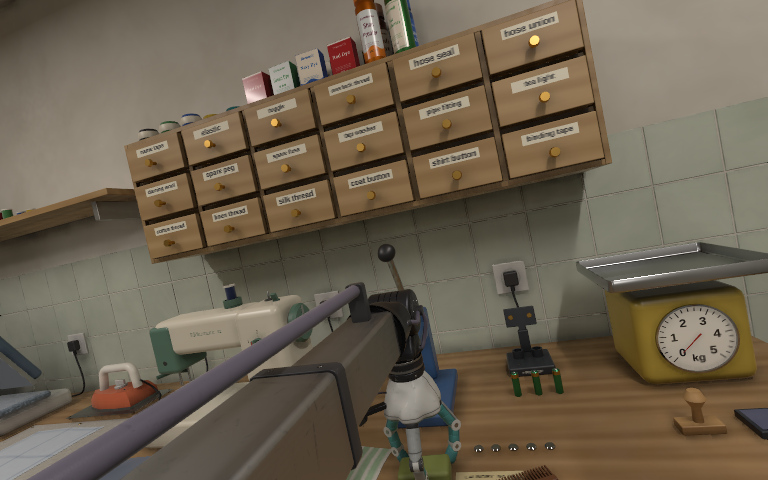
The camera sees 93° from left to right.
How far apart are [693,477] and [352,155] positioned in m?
0.801

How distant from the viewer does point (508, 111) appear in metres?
0.774

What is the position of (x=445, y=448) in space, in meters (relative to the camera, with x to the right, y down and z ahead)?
(0.107, 0.362, 0.636)

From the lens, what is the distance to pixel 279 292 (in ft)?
3.922

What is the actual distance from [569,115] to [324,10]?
763mm

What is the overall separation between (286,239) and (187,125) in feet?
1.378

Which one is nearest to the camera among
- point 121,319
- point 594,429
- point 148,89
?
point 594,429

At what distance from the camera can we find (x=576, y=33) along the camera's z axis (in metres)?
0.729

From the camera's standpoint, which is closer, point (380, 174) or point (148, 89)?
point (380, 174)

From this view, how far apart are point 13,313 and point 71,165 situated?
71.3 cm

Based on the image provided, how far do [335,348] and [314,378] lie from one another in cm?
8.8

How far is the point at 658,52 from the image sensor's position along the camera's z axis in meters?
0.876

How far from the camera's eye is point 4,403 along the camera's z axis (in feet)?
3.944

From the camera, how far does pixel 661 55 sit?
0.875 m

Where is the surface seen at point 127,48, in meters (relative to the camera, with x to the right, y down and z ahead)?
(-0.885, -0.661, 1.262)

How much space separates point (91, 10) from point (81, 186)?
0.621 meters

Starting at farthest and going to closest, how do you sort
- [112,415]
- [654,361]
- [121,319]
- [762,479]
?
1. [121,319]
2. [112,415]
3. [654,361]
4. [762,479]

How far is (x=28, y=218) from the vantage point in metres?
1.185

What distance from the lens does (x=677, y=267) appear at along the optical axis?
2.405 ft

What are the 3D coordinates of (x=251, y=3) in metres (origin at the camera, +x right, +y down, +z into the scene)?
(-0.409, -0.731, 1.130)

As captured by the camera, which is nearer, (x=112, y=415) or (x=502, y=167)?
(x=502, y=167)

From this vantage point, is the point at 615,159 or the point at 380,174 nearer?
the point at 380,174

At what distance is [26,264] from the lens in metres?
1.482
